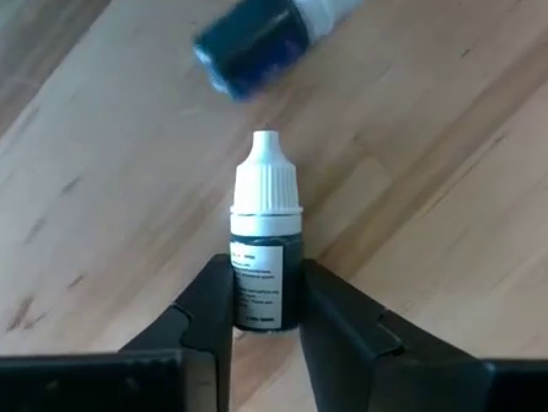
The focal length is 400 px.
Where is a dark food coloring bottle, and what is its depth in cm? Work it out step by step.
Pixel: (267, 251)
Endpoints: (266, 132), (266, 331)
Size in the image = 331 - 132 = 199 px
Actual size ~ 4.8 cm
Depth = focal length * actual size / size in the image = 400 * 4.8 / 199 = 9.6 cm
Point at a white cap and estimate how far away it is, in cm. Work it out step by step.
Pixel: (267, 190)
Endpoints: (266, 130), (266, 214)
Size in the image = 214 - 130 = 84 px
Actual size ~ 2.1 cm
Depth = focal length * actual size / size in the image = 400 * 2.1 / 84 = 10.0 cm
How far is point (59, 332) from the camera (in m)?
0.115
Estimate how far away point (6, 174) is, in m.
0.110
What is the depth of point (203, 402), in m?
0.055
